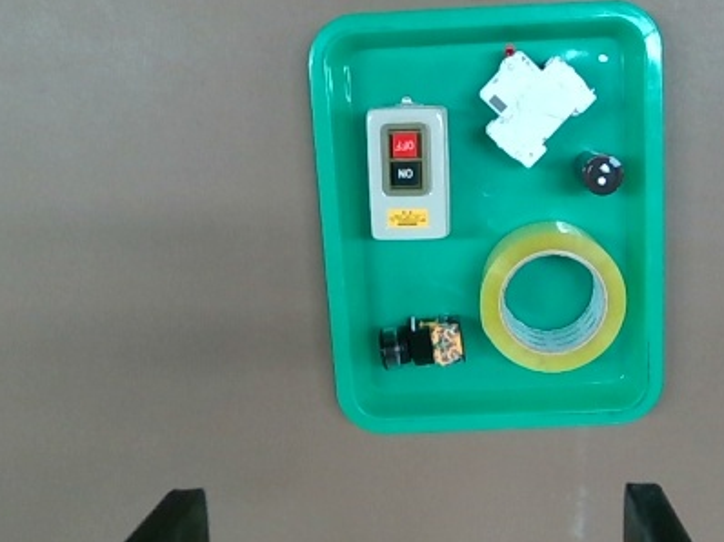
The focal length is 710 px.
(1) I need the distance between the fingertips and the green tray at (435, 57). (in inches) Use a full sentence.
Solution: The distance separating the green tray from the fingertips is 17.0 in.
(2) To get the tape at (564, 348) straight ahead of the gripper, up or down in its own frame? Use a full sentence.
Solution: For pointing at the tape at (564, 348), the required vertical shift in the tool frame is down.
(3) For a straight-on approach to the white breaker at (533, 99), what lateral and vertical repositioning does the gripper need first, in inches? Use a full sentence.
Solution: To point right at the white breaker at (533, 99), I need to shift 2.4 in right and 5.1 in up.
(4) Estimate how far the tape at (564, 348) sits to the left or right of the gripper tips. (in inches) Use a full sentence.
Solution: Laterally, the tape at (564, 348) lies away from the gripper tips by 3.5 in right.
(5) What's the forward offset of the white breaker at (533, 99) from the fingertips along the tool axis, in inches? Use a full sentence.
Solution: The forward offset of the white breaker at (533, 99) from the gripper's fingertips along the tool axis is 14.5 in.
